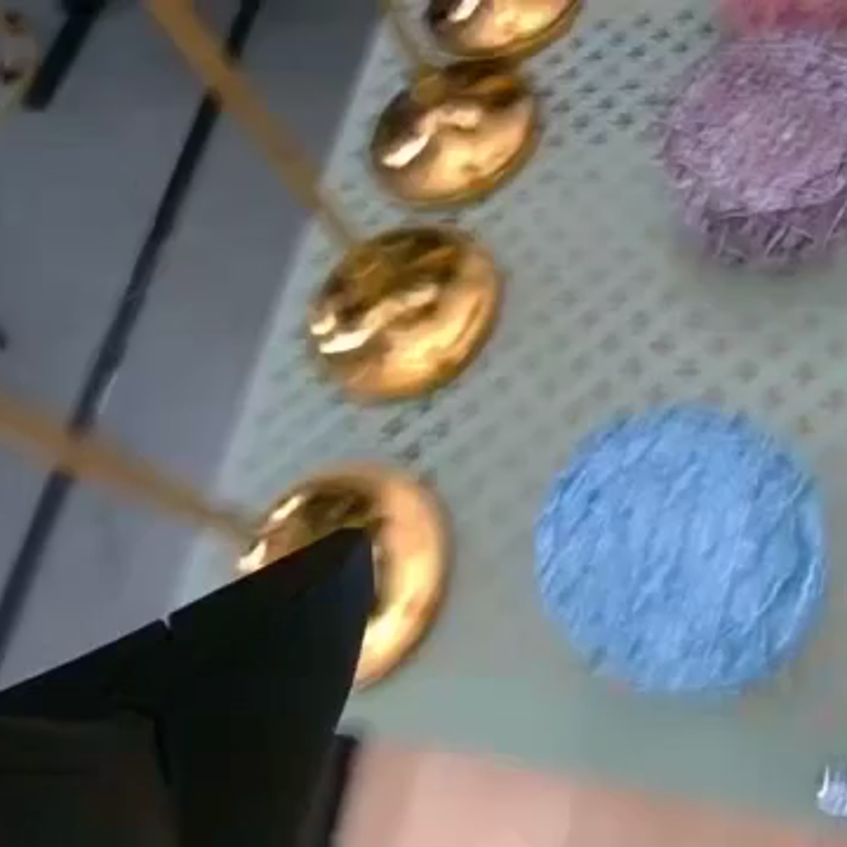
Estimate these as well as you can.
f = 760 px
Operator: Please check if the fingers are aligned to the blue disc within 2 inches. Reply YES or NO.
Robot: YES
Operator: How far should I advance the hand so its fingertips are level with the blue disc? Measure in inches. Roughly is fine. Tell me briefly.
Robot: About 2 inches along the axis.
